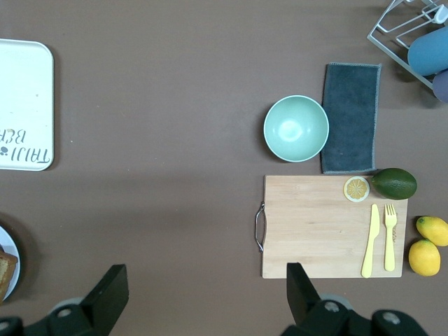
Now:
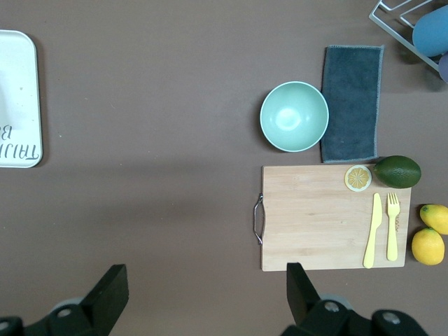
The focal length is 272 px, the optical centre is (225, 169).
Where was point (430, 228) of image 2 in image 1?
[427, 239]
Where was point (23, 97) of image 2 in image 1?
[38, 103]
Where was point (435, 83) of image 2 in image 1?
[429, 100]
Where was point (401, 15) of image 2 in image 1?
[397, 37]
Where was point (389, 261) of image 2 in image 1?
[387, 271]
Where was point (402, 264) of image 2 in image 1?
[400, 275]
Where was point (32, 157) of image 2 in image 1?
[43, 160]
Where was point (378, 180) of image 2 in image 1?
[376, 192]
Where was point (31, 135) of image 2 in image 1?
[44, 140]
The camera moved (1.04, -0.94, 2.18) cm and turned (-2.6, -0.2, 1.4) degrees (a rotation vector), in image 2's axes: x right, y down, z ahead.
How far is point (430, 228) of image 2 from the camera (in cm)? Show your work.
Match in image 1: (427, 239)
Lens distortion: small
Without the rotation = (427, 239) rotated by (2.6, 0.2, -1.4) degrees = (428, 221)
Disparity in y = 221 - 228 = -7 px, too small to triangulate
Depth ≈ 59.3 cm
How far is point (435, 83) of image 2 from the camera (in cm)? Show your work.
Match in image 1: (429, 100)
Lens distortion: small
Without the rotation = (429, 100) rotated by (2.6, 0.2, -1.4) degrees = (431, 81)
Disparity in x = 431 - 435 = -4 px, too small to triangulate
Depth ≈ 56.8 cm
